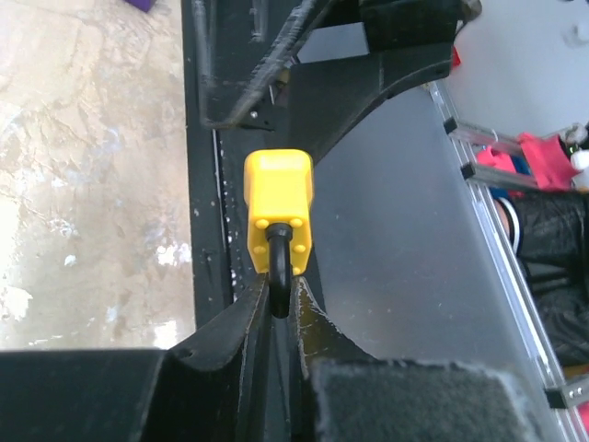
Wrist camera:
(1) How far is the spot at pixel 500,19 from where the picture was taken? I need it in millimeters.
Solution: 2357 millimeters
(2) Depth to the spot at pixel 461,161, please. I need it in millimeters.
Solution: 741 millimeters
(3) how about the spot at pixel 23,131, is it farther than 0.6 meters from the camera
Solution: No
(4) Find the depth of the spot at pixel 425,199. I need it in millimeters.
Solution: 615 millimeters
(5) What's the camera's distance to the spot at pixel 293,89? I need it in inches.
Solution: 8.9 inches
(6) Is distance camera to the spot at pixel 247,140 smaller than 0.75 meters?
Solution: Yes
